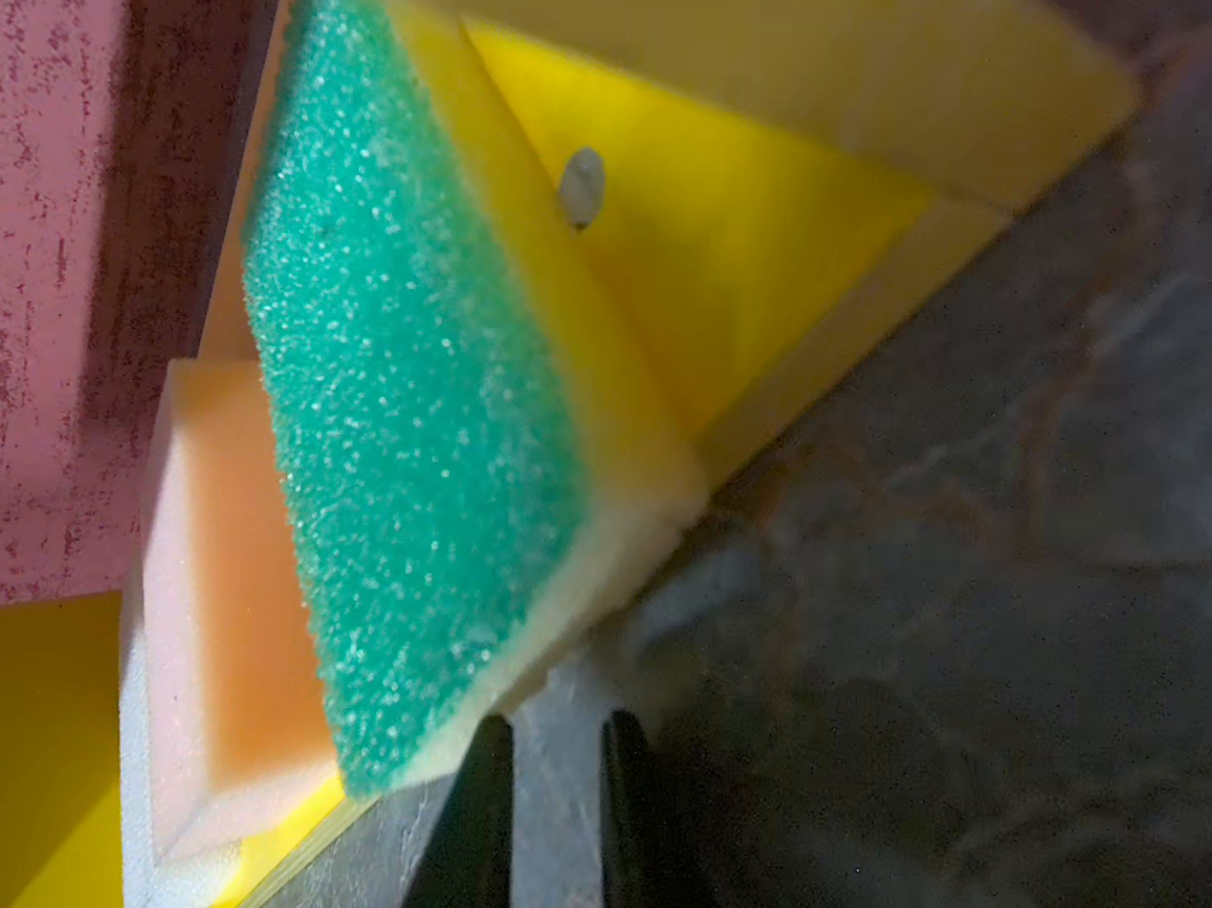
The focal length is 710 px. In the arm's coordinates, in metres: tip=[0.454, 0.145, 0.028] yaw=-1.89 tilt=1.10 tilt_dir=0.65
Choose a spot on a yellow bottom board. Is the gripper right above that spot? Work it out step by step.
Yellow bottom board: at (728, 250)
Where the gripper would land: (612, 728)
Gap right in the picture ≈ 0.033 m
Gap up in the picture ≈ 0.058 m
Picture right, in the arm's axes = (cos(yaw), sin(yaw)) = (cos(-1.89), sin(-1.89)) = (-0.314, -0.949)
Picture up, in the arm's axes = (-sin(yaw), cos(yaw)) = (0.949, -0.314)
Move = gap right × picture right + gap up × picture up = 0.033 × (-0.314, -0.949) + 0.058 × (0.949, -0.314) = (0.045, -0.050) m
New position = tip + move = (0.454, 0.145) + (0.045, -0.050) = (0.499, 0.095) m
Length of the move = √(0.045² + (-0.050)²) = 0.067 m
Lined up (within 0.02 m)? 0.067 ≥ 0.02, so no
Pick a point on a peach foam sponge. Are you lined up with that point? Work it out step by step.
Peach foam sponge: at (237, 566)
Where the gripper would land: (612, 728)
Gap right in the picture ≈ -0.091 m
Gap up in the picture ≈ 0.009 m
Picture right, in the arm's axes = (cos(yaw), sin(yaw)) = (cos(-1.89), sin(-1.89)) = (-0.314, -0.949)
Picture up, in the arm's axes = (-sin(yaw), cos(yaw)) = (0.949, -0.314)
Move = gap right × picture right + gap up × picture up = -0.091 × (-0.314, -0.949) + 0.009 × (0.949, -0.314) = (0.037, 0.084) m
New position = tip + move = (0.454, 0.145) + (0.037, 0.084) = (0.491, 0.229) m
Length of the move = √(0.037² + 0.084²) = 0.092 m
Lined up (within 0.02 m)? 0.092 ≥ 0.02, so no
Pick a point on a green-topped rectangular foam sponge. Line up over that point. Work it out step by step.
Green-topped rectangular foam sponge: at (413, 348)
Where the gripper would land: (612, 728)
Gap right in the picture ≈ -0.004 m
Gap up in the picture ≈ 0.050 m
Picture right, in the arm's axes = (cos(yaw), sin(yaw)) = (cos(-1.89), sin(-1.89)) = (-0.314, -0.949)
Picture up, in the arm's axes = (-sin(yaw), cos(yaw)) = (0.949, -0.314)
Move = gap right × picture right + gap up × picture up = -0.004 × (-0.314, -0.949) + 0.050 × (0.949, -0.314) = (0.049, -0.012) m
New position = tip + move = (0.454, 0.145) + (0.049, -0.012) = (0.503, 0.133) m
Length of the move = √(0.049² + (-0.012)²) = 0.050 m
Lined up before the move (within 0.02 m)? 0.050 ≥ 0.02, so no
